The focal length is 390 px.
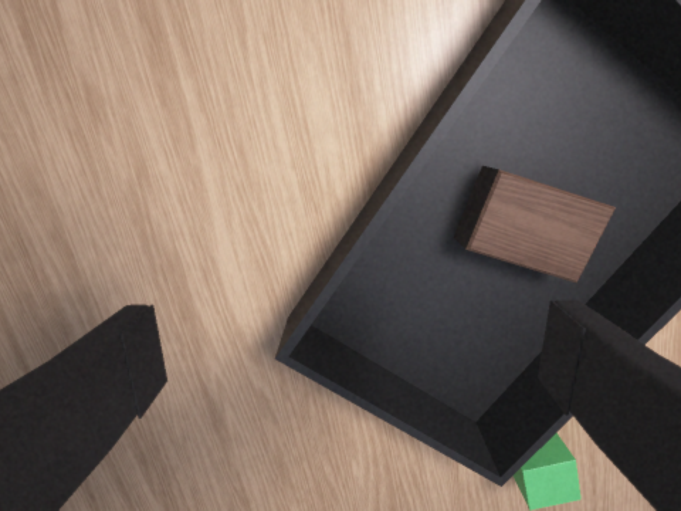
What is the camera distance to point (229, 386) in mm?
264

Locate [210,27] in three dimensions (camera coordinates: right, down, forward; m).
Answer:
(-0.066, -0.116, 0.200)

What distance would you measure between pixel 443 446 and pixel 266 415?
0.399ft

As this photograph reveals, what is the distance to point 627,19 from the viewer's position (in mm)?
177

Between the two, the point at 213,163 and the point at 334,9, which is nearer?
the point at 334,9

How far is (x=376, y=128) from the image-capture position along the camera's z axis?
8.40 inches

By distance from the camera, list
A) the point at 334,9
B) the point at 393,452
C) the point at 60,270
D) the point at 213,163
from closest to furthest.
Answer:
the point at 334,9
the point at 213,163
the point at 60,270
the point at 393,452

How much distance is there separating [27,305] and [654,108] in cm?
38.3

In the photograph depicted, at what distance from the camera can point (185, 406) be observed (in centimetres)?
26.9

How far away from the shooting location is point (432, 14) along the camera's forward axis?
19.7 cm

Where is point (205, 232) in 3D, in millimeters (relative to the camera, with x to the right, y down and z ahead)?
(-80, -14, 232)

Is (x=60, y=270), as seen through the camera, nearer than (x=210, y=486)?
Yes

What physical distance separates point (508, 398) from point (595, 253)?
0.105 m

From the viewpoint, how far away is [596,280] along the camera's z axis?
234mm

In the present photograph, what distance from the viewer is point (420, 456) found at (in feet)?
0.917

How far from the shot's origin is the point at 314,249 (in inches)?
9.23

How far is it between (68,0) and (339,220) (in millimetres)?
176
